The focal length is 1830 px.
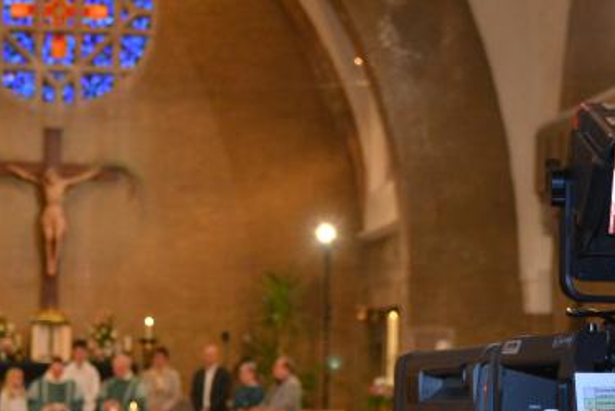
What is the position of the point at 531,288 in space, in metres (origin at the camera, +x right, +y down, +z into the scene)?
(2.37, 0.87, 19.32)

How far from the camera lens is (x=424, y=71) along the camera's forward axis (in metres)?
19.4

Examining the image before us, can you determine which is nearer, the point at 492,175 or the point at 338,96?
the point at 492,175

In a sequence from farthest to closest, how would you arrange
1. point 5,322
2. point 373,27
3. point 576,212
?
point 5,322, point 373,27, point 576,212

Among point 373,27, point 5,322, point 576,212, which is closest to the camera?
point 576,212

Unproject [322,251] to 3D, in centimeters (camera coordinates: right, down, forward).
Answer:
(21, 65, 2587)

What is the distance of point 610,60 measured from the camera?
62.0ft

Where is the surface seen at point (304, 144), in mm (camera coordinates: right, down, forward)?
(-46, -865, 26068)

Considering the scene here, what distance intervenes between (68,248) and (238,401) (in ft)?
19.6

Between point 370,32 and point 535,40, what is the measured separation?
1.77 m

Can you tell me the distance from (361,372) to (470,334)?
5.94 metres

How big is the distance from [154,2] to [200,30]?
77 cm

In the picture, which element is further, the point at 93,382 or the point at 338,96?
the point at 338,96

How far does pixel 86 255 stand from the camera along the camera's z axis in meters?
25.6

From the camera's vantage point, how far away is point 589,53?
61.7 feet

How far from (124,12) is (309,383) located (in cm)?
593

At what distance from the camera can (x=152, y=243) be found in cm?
2581

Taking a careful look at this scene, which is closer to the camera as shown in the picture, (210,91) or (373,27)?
(373,27)

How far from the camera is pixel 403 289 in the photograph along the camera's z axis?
63.5ft

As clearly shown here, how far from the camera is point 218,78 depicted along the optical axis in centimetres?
2609

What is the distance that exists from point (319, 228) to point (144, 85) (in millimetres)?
3615

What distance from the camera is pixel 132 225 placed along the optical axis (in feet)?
84.7

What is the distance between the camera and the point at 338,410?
2563 centimetres
